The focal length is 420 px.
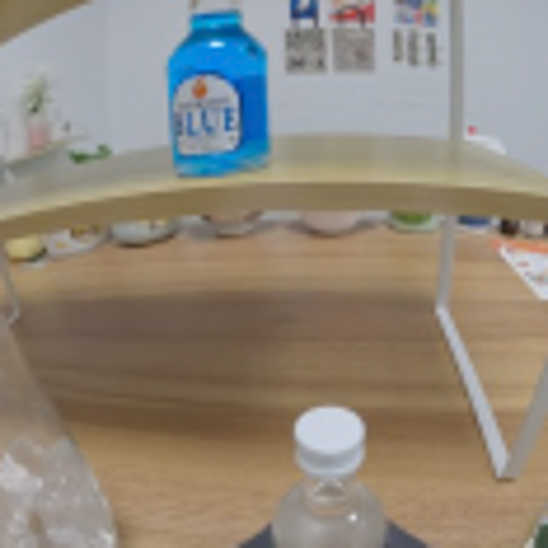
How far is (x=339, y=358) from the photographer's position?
30.6 centimetres

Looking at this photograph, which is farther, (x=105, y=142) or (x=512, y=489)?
(x=105, y=142)

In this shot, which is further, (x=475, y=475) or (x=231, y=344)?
(x=231, y=344)

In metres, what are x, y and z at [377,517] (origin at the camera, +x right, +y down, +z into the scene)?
(0.029, 0.071, 0.102)

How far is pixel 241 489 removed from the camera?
20.0 cm

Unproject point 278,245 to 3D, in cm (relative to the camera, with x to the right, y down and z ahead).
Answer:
(0.6, -3.8, 54.6)

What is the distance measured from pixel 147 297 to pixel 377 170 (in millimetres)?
343

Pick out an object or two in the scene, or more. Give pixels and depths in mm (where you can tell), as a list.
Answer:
- small clear bottle (330, 536)
- clear empty plastic cup (11, 461)
- blue-liquid bottle (217, 72): 134 mm
- two-level wooden shelf (320, 166)

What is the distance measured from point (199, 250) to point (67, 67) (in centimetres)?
155.9

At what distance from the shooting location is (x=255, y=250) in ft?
1.77

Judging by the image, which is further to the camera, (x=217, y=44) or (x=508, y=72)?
(x=508, y=72)

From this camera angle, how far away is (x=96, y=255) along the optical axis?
59.2 cm

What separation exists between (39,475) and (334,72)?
1.93 metres

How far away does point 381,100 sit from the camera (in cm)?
174.5

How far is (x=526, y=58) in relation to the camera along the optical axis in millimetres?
1511

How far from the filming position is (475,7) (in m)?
1.46

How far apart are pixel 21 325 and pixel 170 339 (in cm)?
20.9

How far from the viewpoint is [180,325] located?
1.221ft
